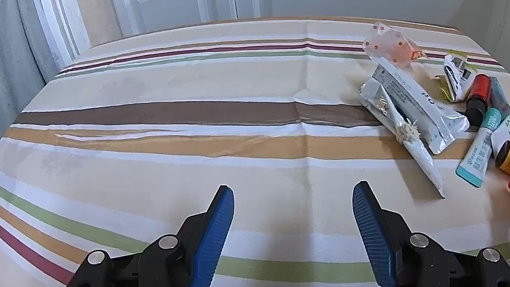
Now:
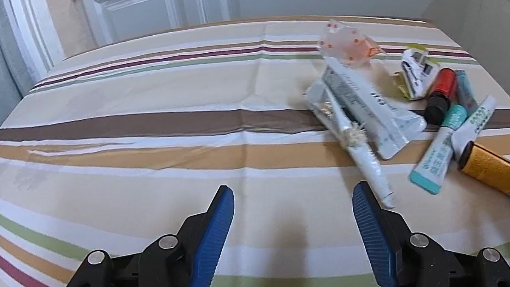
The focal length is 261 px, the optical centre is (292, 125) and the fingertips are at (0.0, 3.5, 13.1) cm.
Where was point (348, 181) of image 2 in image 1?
[404, 173]
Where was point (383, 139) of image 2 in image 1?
[433, 135]
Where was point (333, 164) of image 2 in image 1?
[390, 157]
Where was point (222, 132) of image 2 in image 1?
[278, 123]
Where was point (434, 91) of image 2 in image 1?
[473, 95]
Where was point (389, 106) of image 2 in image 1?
[437, 106]
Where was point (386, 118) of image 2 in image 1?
[436, 117]
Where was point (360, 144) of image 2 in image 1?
[415, 139]
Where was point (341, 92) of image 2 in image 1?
[392, 91]
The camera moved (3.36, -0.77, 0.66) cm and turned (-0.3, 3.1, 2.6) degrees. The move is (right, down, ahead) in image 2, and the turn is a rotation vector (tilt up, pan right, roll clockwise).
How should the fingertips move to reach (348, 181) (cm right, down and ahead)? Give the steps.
Same point in image 1: (404, 173)
Lens distortion: too large to triangulate
Depth by eye ~ 16.5 cm
Right of the camera ~ 3.7 cm
Down from the camera ~ 3.6 cm
From the fingertips = (right, down, depth) - fingertips = (3.7, 3.6, 16.5) - (0.0, 3.5, 13.1) = (3.7, 0.1, 3.4) cm
Between the fingers? no
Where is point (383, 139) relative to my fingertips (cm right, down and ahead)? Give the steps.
Same point in image 1: (433, 135)
Lens distortion: too large to triangulate
Depth by eye ~ 17.7 cm
Right of the camera ~ 6.4 cm
Down from the camera ~ 1.0 cm
From the fingertips = (right, down, depth) - fingertips = (6.4, 1.0, 17.7) - (0.0, 3.5, 13.1) = (6.4, -2.5, 4.6) cm
Between the fingers? no
